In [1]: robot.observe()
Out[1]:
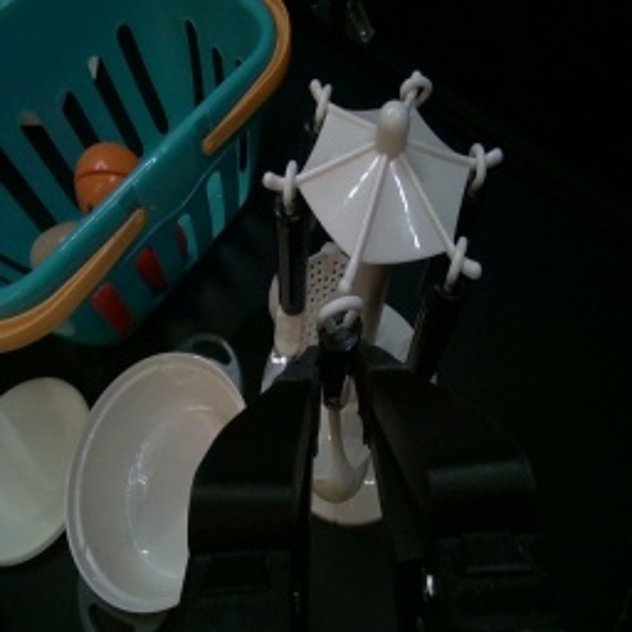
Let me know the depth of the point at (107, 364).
12.8 in

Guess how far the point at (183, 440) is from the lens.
11.4 in

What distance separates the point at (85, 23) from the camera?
12.4 in

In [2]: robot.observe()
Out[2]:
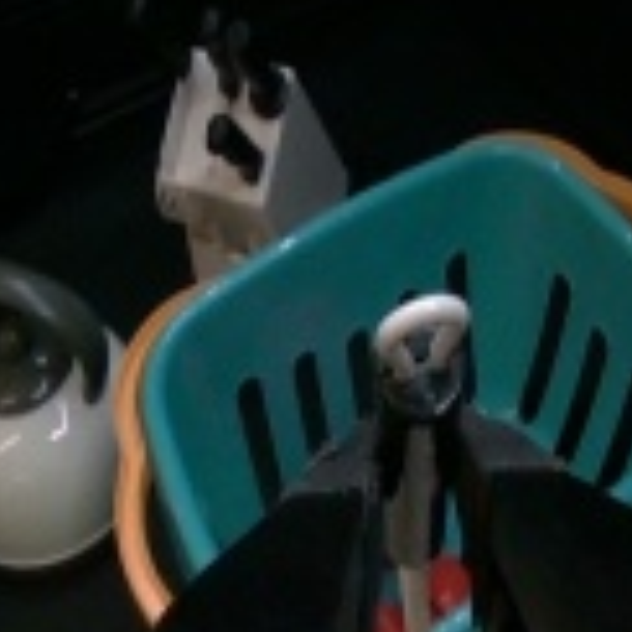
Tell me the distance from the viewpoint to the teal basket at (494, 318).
18.9 in

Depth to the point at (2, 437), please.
17.8 in

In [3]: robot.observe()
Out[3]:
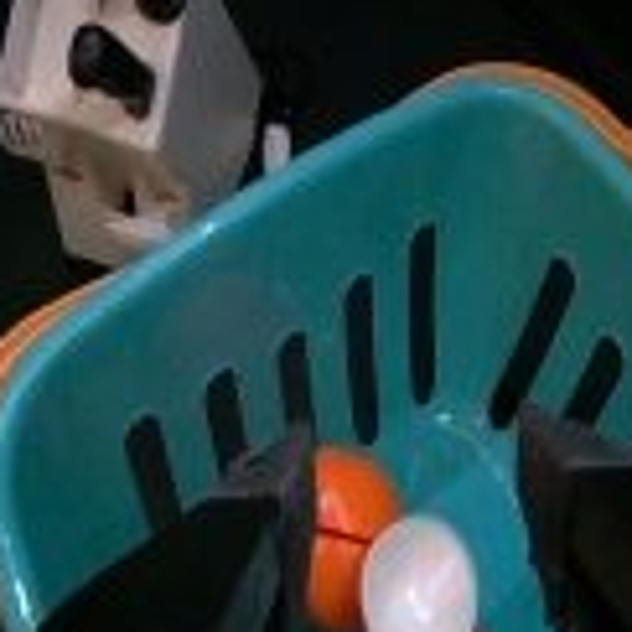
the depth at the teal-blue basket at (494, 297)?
14.5 in

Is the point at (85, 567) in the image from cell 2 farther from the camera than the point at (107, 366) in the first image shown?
yes

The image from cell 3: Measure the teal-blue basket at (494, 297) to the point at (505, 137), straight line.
2.3 in

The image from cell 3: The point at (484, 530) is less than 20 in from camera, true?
yes

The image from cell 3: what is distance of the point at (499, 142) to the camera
13.4 in

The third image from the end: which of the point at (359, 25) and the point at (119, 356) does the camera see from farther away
the point at (359, 25)

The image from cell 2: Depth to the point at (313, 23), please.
30.5 in

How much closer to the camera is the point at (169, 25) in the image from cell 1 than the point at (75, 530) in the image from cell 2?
4.2 in

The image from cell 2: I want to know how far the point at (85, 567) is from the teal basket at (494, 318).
10.3 in

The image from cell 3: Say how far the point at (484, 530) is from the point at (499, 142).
5.3 in

